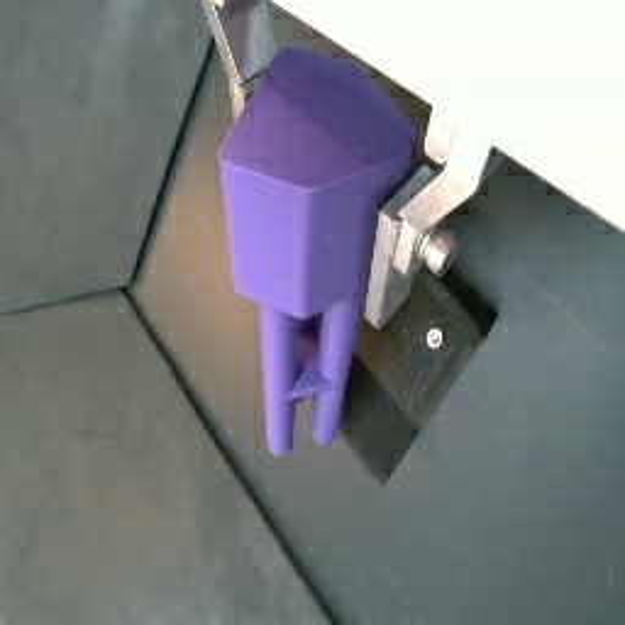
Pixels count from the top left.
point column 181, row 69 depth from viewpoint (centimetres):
33
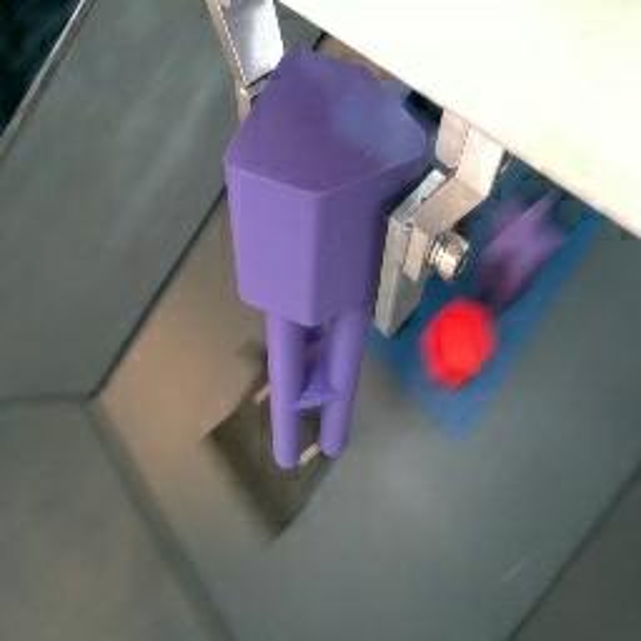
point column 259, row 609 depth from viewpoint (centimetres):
45
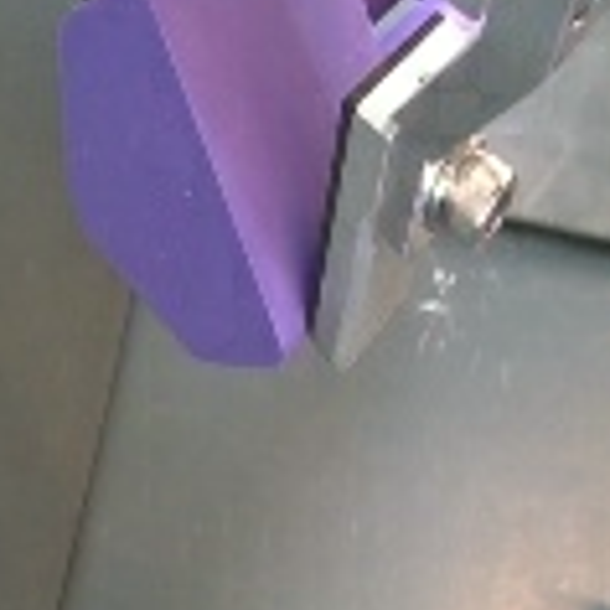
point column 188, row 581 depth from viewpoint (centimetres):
29
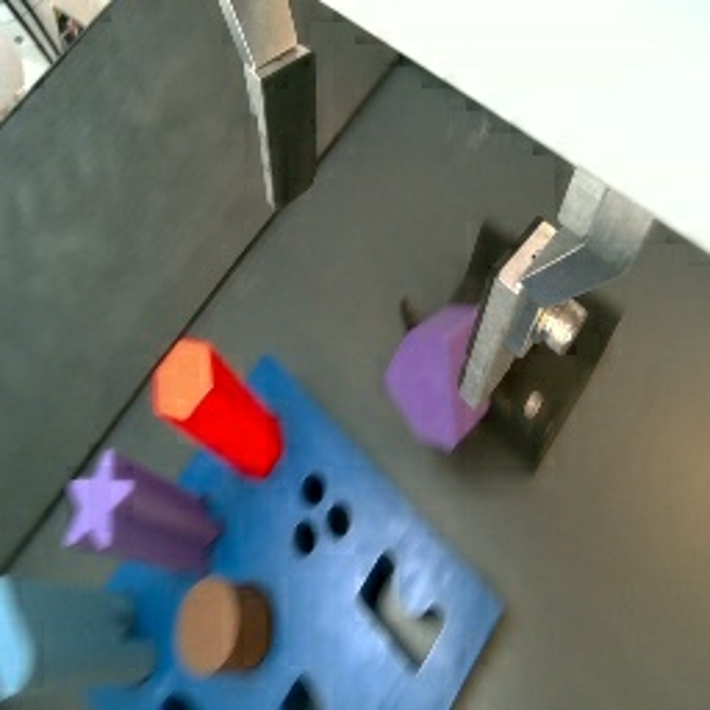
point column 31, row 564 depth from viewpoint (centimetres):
42
